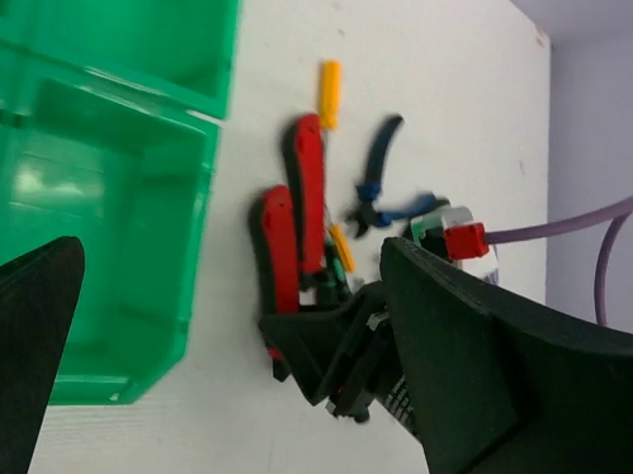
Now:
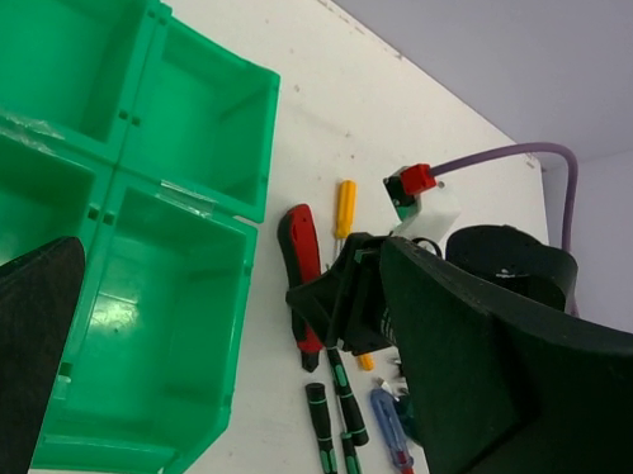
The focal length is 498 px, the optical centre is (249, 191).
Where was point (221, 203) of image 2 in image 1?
[170, 96]
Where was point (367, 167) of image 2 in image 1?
[357, 45]
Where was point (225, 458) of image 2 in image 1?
[191, 370]
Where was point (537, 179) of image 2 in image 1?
[545, 61]
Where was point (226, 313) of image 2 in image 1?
[182, 227]
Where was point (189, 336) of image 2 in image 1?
[143, 250]
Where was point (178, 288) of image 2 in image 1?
[130, 194]
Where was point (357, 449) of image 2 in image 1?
hidden
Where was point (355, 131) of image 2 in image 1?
[345, 1]
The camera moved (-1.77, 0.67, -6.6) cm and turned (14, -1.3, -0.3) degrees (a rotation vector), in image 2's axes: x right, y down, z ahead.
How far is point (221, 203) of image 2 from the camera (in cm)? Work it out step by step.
Match in image 1: (170, 96)
Lens distortion: small
Corrected for the turn = (170, 96) rotated by (-14, 1.3, 0.3) degrees = (183, 219)
Parallax in x = 183 - 221 = -38 px
Pixels from centre = 183 - 249 = -66 px
Depth = (focal length * move right - pixels from centre * move ahead) / parallax = (498 * (-1.77) - (-66) * (-6.6)) / (-38) = (-881.46 - 435.6) / (-38) = -1317.06 / (-38) = 34.7 cm
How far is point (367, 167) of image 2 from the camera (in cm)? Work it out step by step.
Match in image 1: (357, 45)
Lens distortion: small
Corrected for the turn = (357, 45) rotated by (-14, 1.3, 0.3) degrees = (365, 171)
Parallax in y = 171 - 167 = 4 px, too small to triangulate
Estimated depth ≈ 60.2 cm
